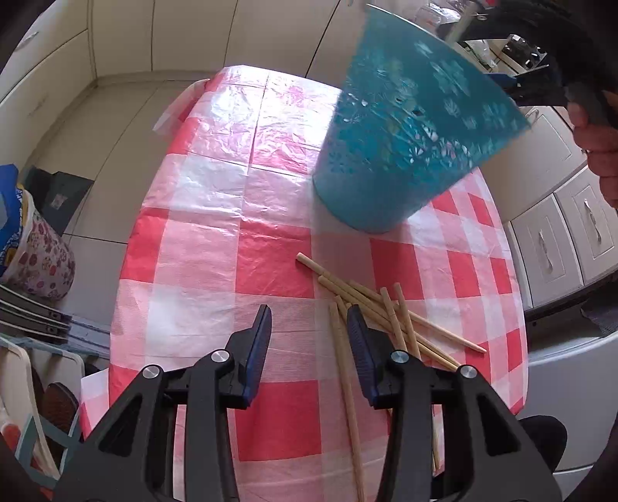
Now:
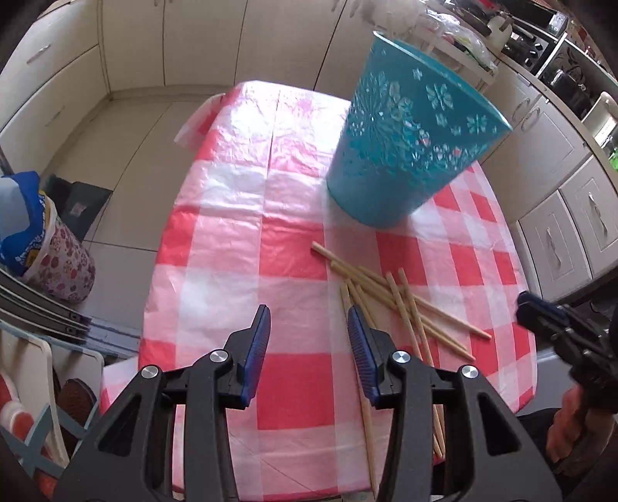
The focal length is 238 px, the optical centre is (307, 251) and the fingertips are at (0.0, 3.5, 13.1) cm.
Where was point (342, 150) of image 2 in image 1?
[329, 143]
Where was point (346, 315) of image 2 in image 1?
[335, 338]
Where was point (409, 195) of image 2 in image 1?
[407, 196]
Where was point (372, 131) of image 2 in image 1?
[366, 121]
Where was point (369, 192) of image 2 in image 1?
[361, 192]
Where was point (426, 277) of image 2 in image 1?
[422, 289]
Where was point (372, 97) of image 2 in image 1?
[367, 80]
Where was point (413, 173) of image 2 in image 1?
[413, 171]
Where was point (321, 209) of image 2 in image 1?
[308, 211]
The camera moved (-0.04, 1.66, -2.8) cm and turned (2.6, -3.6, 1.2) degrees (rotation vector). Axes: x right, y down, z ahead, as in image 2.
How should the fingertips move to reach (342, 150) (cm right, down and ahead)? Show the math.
In image 1: (329, 143)
Lens distortion: small
With the camera's turn undone = (329, 143) rotated by (-2.6, 3.6, -1.2) degrees = (341, 154)
Disparity in y = 154 - 150 = 4 px, too small to triangulate
Depth ~ 19.9 cm
Right of the camera ~ 3.1 cm
Down from the camera ~ -9.0 cm
Offset = (right, down, depth) - fingertips = (3.1, -9.0, 19.9) - (0.0, 3.5, 13.1) = (3.1, -12.5, 6.8) cm
Would closing now pinch that exact spot? no
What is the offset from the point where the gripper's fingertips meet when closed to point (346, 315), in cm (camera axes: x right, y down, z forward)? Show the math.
In image 1: (335, 338)
Lens distortion: small
With the camera's turn undone = (335, 338) rotated by (-2.6, 3.6, -1.2) degrees = (353, 351)
Disparity in y = 351 - 315 = 36 px
Pixels from centre = 351 - 251 = 100 px
Depth = (focal length * move down - pixels from centre * move ahead) / disparity = (238 * 1.66 - 100 * (-2.8)) / 36 = (395.08 - (-280)) / 36 = 675.08 / 36 = 18.8 cm
Right of the camera ~ 3.2 cm
Down from the camera ~ 5.3 cm
Offset = (right, down, depth) - fingertips = (3.2, 5.3, 18.8) - (0.0, 3.5, 13.1) = (3.2, 1.8, 5.7) cm
Would closing now pinch that exact spot? no
